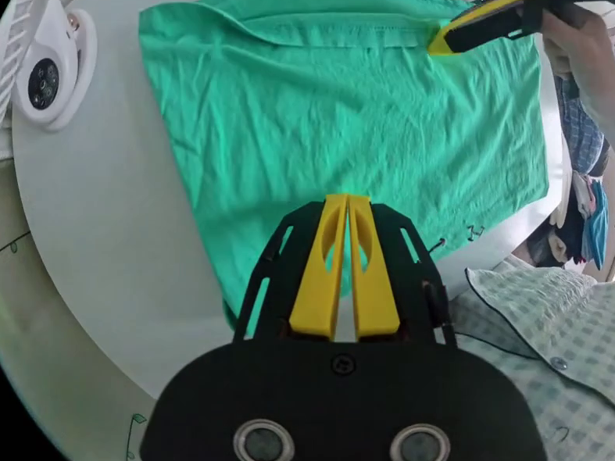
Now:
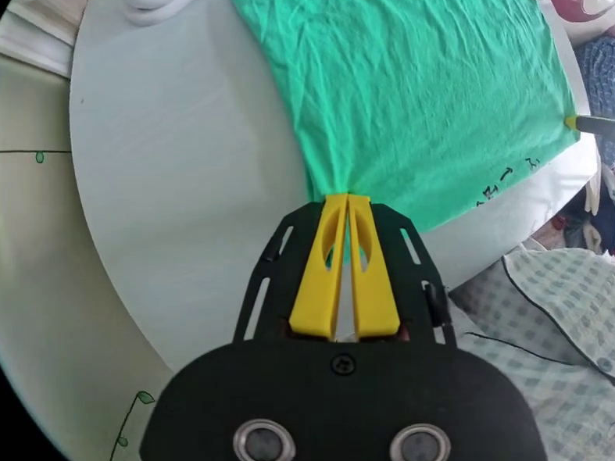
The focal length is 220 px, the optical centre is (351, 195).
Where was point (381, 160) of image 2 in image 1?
hidden
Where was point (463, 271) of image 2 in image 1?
hidden
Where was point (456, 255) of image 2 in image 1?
hidden
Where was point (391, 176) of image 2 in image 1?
hidden
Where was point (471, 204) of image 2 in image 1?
hidden
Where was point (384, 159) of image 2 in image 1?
hidden
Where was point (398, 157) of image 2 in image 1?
hidden
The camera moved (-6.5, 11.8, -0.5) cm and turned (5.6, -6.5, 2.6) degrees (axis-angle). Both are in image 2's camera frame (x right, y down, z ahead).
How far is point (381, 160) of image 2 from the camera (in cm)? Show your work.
In image 1: hidden, so can't triangulate
Estimated depth ≈ 21.7 cm
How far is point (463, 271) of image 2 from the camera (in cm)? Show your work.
In image 1: hidden, so can't triangulate
Estimated depth ≈ 26.7 cm
